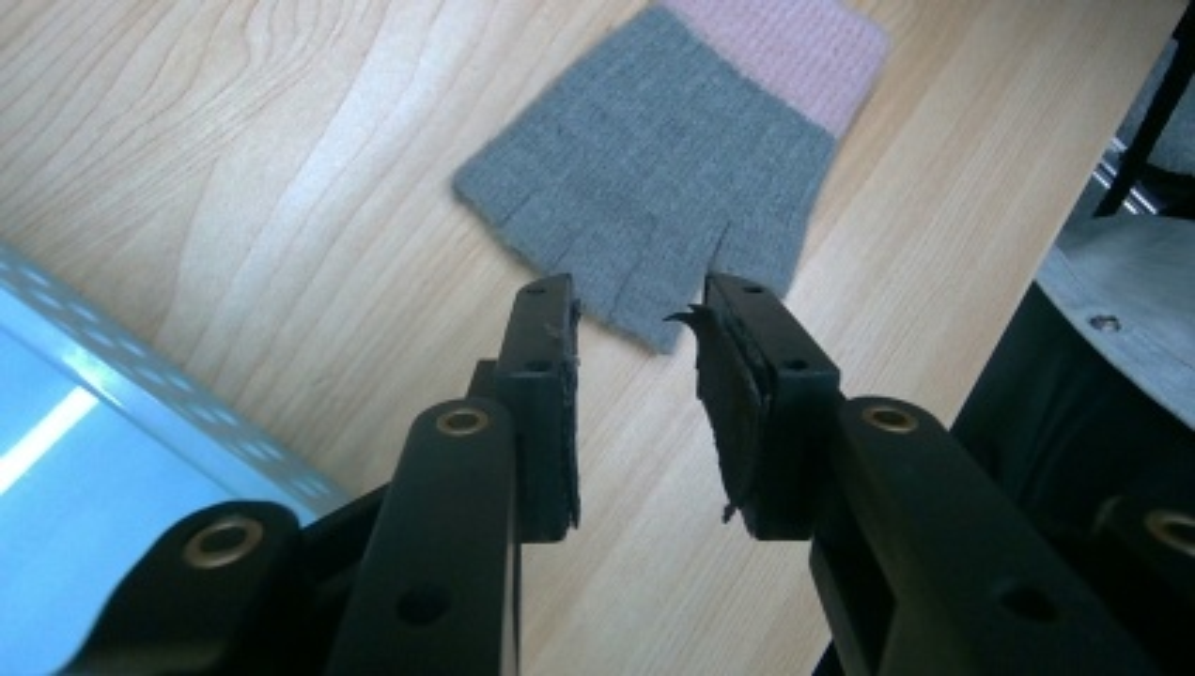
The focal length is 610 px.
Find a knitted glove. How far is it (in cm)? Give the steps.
Pixel: (644, 184)
Edges: (604, 41), (798, 253)
Size in pixels = √((798 - 604)² + (253 - 41)²) = 287 px
Actual size ≈ 10.0 cm
Distance from the camera = focal length · actual size / size in pixels = 610 · 10.0 / 287 = 21.3 cm
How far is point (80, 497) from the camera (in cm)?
16.8
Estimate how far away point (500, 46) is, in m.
0.215
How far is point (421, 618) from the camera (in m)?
0.052
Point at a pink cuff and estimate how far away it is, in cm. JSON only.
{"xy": [801, 46], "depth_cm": 22.0}
